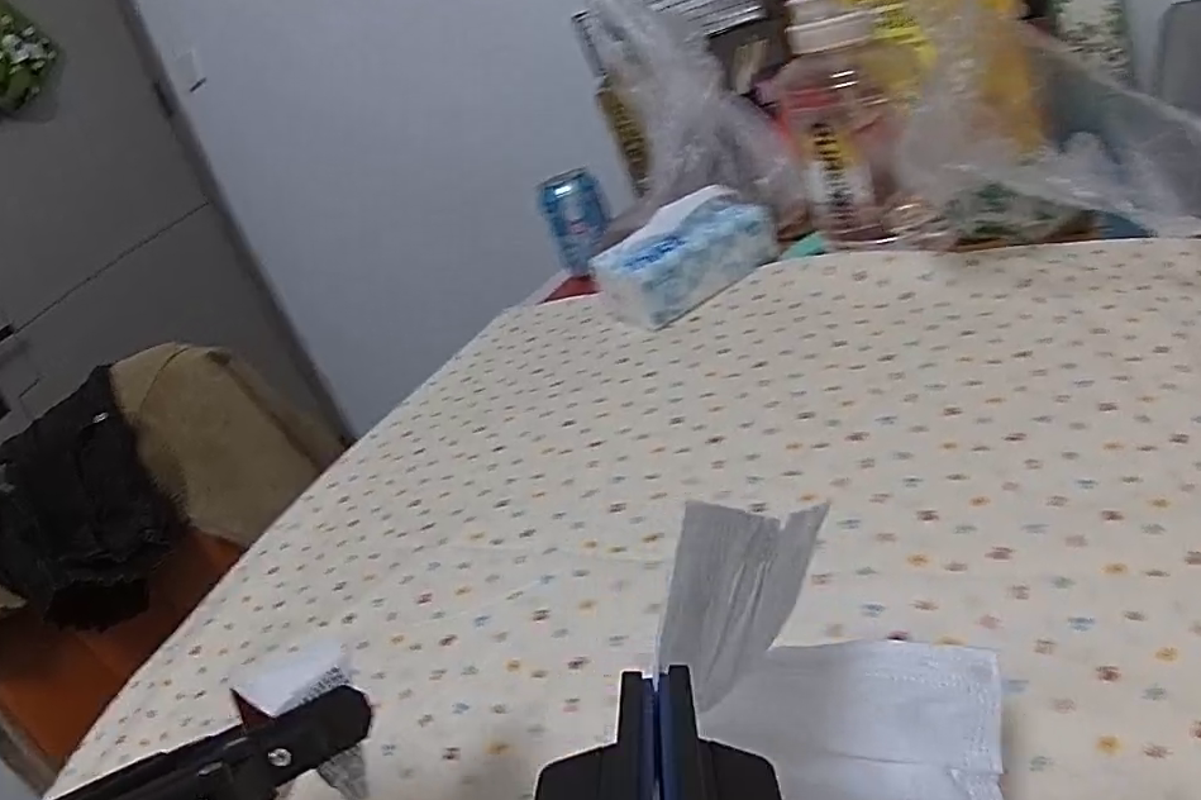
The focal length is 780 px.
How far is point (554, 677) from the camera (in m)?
0.35
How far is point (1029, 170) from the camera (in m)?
0.42
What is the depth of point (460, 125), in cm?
125.9
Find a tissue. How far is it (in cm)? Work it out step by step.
Position in the image: (704, 241)
Edge pixels: (658, 211), (710, 297)
Size in pixels = √((710 − 658)² + (297 − 211)²) = 100 px
Actual size ≈ 8.5 cm
Distance from the camera = focal length × actual size ÷ size in pixels = 780 × 8.5 ÷ 100 = 66.3 cm
